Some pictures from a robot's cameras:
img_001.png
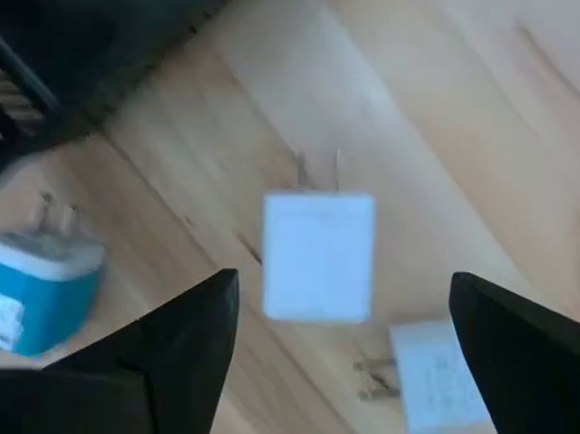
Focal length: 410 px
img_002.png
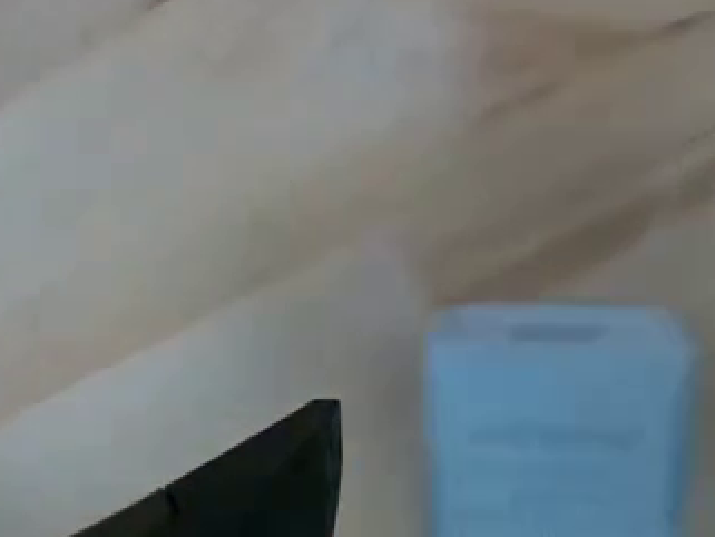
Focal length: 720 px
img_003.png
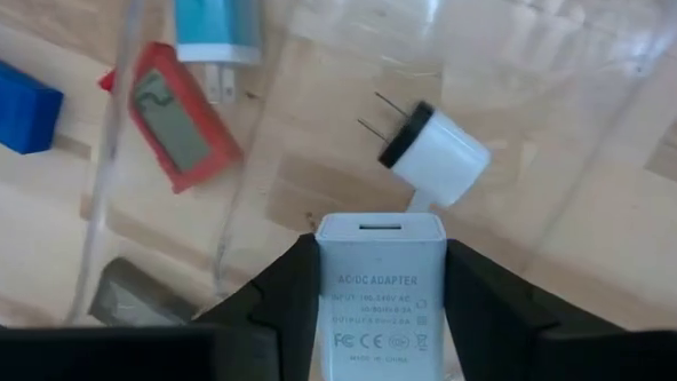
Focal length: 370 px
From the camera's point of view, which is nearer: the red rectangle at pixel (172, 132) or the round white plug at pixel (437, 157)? The round white plug sits closer.
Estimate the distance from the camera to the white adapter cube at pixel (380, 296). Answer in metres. 0.093 m or so.
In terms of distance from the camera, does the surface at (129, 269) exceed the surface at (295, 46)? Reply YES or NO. YES.
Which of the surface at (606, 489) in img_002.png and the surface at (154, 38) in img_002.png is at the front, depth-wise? The surface at (606, 489) in img_002.png is in front.
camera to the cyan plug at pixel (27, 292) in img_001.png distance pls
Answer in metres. Around 0.144 m.
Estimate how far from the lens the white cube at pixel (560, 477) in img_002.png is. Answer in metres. Maybe 0.089 m.
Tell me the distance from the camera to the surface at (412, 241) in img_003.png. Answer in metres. It's roughly 0.090 m from the lens.
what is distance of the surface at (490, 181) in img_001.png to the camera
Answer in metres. 0.156 m.
